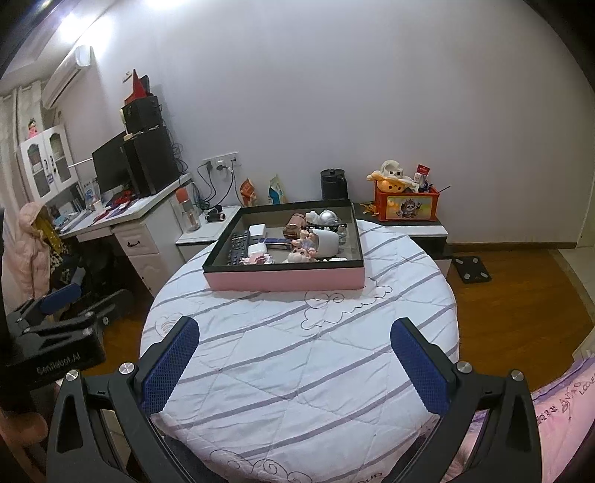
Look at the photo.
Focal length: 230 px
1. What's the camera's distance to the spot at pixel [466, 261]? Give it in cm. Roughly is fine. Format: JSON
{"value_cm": 127}
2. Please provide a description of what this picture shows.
The picture shows an open gripper in a room with a box of assorted small items resting on a white striped quilted surface, with a desk and furniture along a pale wall.
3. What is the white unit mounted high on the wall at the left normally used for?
Cooling or heating the room
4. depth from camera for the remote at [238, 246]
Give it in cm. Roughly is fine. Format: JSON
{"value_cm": 47}
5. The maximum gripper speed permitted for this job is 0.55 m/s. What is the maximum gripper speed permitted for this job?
The maximum permitted gripper speed is 0.55 m/s.
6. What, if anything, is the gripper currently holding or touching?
The gripper is open and is not holding anything.
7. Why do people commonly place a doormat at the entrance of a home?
A doormat allows people to wipe dirt and moisture from their shoes before entering.
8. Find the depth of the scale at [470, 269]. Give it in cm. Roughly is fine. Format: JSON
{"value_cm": 121}
